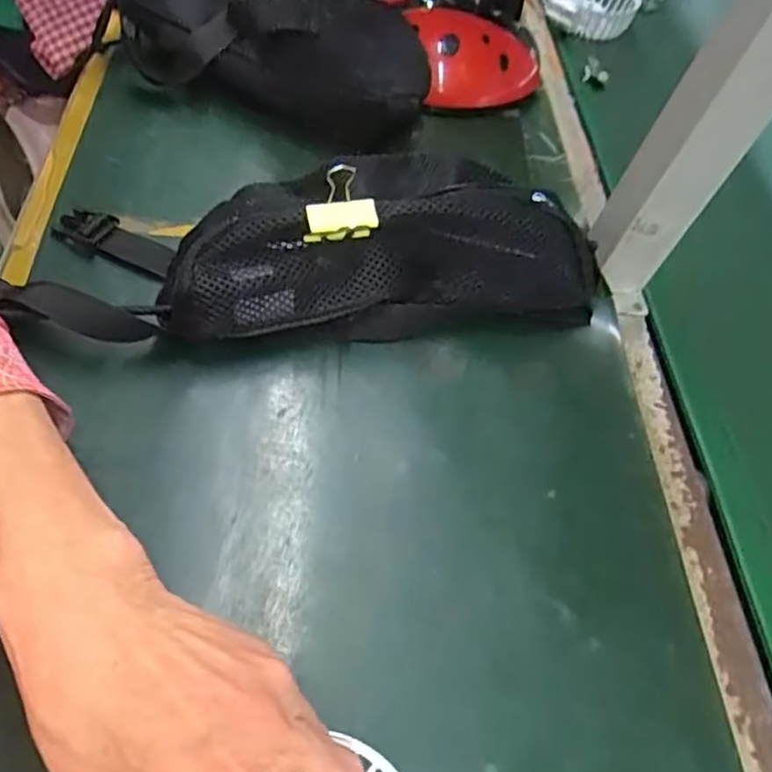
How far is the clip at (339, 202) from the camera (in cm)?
39.5
